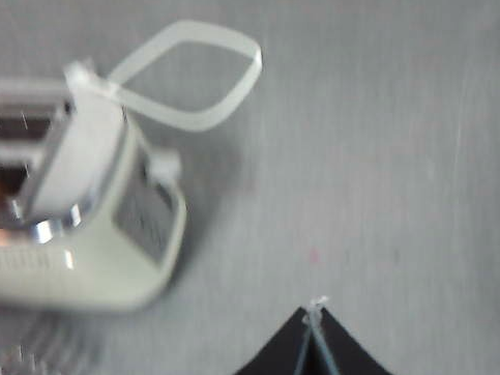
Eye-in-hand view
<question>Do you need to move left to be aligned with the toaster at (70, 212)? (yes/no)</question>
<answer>yes</answer>
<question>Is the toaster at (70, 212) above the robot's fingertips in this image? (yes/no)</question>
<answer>yes</answer>
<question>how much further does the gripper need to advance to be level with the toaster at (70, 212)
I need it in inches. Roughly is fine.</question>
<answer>8 in</answer>
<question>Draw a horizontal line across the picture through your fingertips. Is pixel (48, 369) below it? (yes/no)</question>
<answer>yes</answer>
